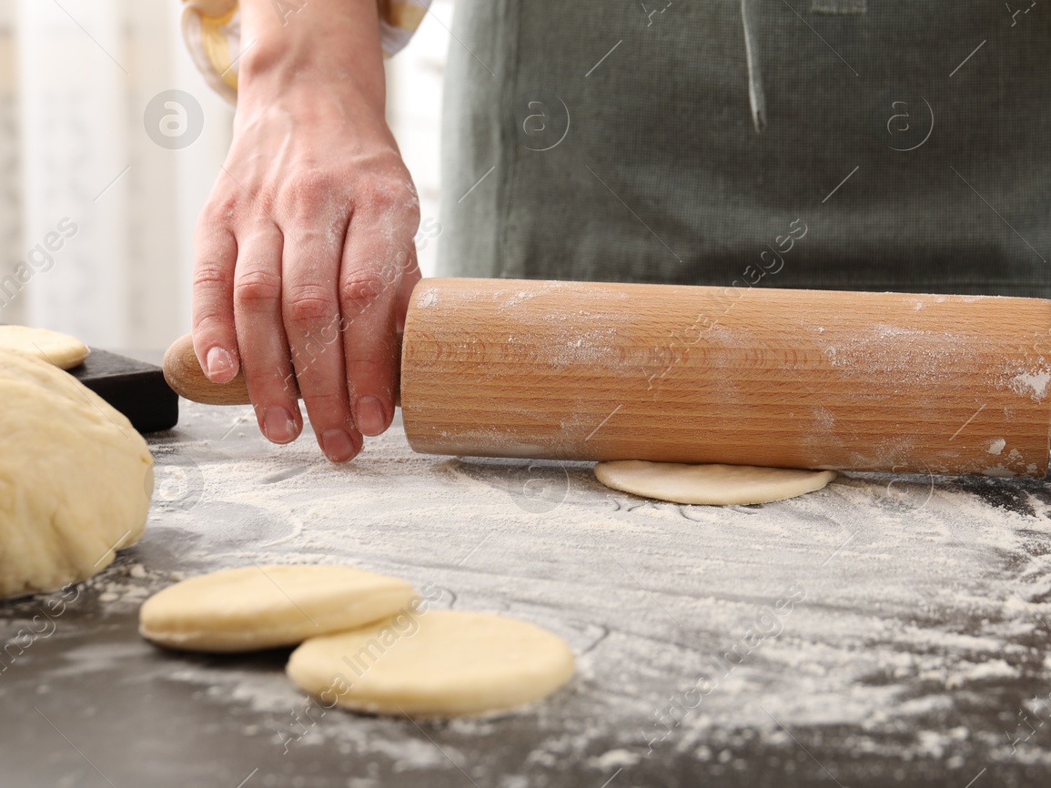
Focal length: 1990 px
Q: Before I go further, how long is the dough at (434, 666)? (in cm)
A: about 8.8 centimeters
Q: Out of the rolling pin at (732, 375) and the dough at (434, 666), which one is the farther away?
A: the rolling pin
